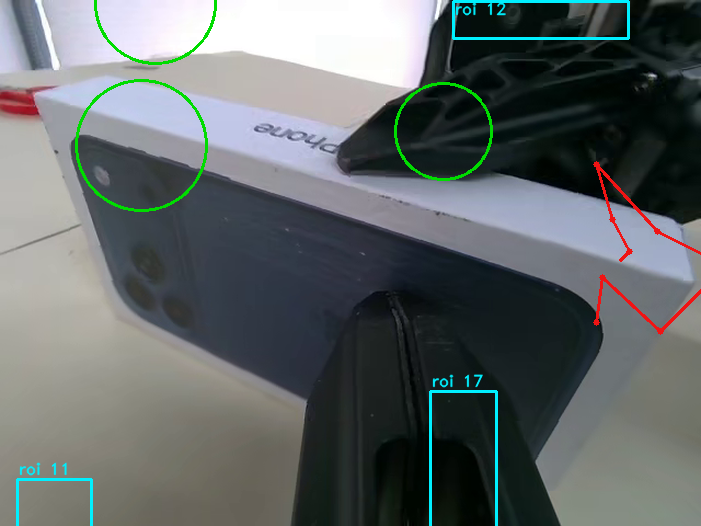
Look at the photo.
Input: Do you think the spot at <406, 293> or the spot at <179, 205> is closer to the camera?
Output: the spot at <406, 293>
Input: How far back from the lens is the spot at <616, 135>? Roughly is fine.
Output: 10 cm
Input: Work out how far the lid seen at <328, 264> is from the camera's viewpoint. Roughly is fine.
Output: 11 cm
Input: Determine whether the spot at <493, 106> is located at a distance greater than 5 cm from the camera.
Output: yes
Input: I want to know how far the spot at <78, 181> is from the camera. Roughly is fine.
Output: 14 cm
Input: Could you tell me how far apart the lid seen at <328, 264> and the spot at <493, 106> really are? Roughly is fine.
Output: 5 cm
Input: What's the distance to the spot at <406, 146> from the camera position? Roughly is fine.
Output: 10 cm
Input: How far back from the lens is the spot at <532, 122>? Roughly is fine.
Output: 10 cm
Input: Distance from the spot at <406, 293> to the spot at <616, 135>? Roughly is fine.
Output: 7 cm
